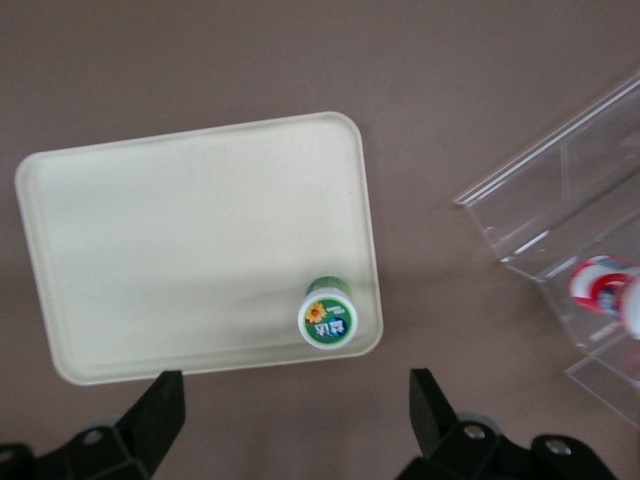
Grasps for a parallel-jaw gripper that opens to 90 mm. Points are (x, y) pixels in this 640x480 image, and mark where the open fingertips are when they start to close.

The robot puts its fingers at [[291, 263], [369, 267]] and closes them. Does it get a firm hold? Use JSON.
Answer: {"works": false, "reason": "misses"}

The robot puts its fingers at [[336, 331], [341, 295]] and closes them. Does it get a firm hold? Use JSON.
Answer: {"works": false, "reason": "too_narrow"}

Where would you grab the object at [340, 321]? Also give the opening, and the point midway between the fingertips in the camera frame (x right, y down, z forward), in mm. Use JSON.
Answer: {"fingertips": [[289, 309], [365, 314]], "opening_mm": 72, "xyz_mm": [3, 67, 360]}

